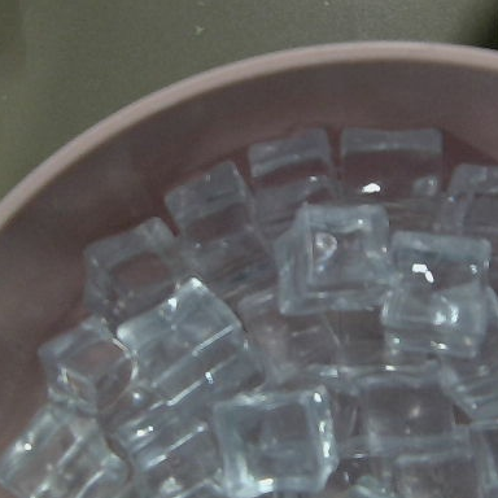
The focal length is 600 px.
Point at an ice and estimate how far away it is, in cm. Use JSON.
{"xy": [433, 311], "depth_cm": 14.5}
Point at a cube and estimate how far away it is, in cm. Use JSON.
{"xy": [275, 435], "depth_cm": 15.3}
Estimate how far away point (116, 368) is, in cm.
15.2
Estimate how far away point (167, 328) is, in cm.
15.2
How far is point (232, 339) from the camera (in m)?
0.153
